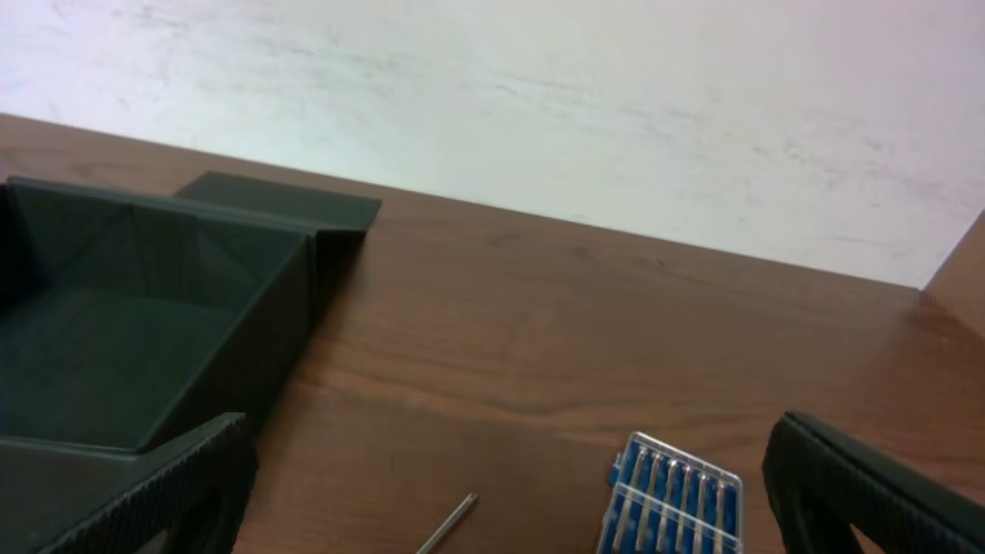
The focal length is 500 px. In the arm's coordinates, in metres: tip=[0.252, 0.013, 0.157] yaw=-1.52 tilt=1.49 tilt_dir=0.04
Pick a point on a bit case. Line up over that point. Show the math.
Bit case: pixel (668, 493)
Going straight down, the gripper lands: below the image
Gap right in the image ≈ 0.130 m
Gap up in the image ≈ 0.130 m
Image right, in the arm's axes = (cos(yaw), sin(yaw)) = (cos(-1.52), sin(-1.52)) = (0.051, -0.999)
Image up, in the arm's axes = (-sin(yaw), cos(yaw)) = (0.999, 0.051)
Move = gap right * image right + gap up * image up = 0.130 * (0.051, -0.999) + 0.130 * (0.999, 0.051) = (0.137, -0.123) m
New position = tip + move = (0.252, 0.013) + (0.137, -0.123) = (0.389, -0.110) m
Length of the move = sqrt(0.137^2 + (-0.123)^2) = 0.184 m
Lined up before the move (within 0.02 m)? 0.184 >= 0.02, so no
